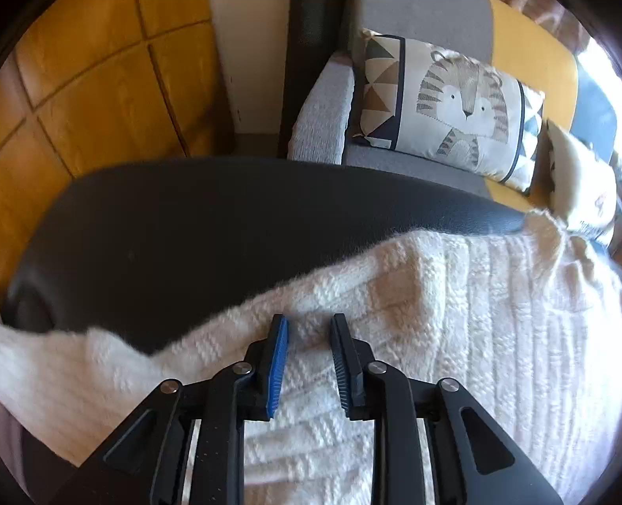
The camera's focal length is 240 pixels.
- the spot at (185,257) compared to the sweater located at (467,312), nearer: sweater located at (467,312)
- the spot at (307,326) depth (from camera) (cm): 12.9
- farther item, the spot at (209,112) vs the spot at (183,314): spot at (209,112)
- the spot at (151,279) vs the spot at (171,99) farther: spot at (171,99)
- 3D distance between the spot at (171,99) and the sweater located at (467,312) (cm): 86.2
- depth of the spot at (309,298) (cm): 13.5
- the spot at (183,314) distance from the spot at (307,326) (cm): 7.8
